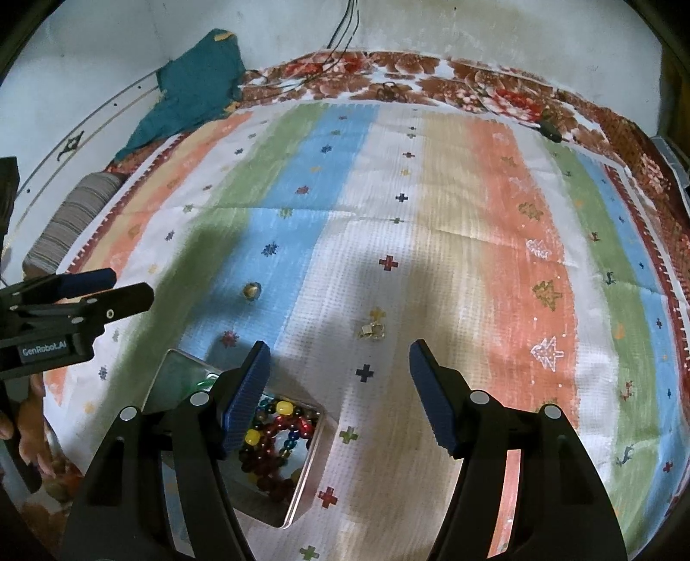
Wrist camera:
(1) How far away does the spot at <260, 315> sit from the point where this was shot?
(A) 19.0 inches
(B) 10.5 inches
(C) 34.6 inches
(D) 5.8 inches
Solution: (B) 10.5 inches
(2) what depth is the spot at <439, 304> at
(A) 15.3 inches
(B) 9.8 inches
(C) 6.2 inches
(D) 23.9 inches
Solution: (B) 9.8 inches
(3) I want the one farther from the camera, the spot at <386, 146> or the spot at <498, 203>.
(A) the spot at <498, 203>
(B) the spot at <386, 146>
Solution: (B) the spot at <386, 146>
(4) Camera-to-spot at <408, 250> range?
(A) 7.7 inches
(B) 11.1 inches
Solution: (B) 11.1 inches
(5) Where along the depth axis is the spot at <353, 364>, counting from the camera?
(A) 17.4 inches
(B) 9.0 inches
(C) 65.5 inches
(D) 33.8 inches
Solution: (B) 9.0 inches
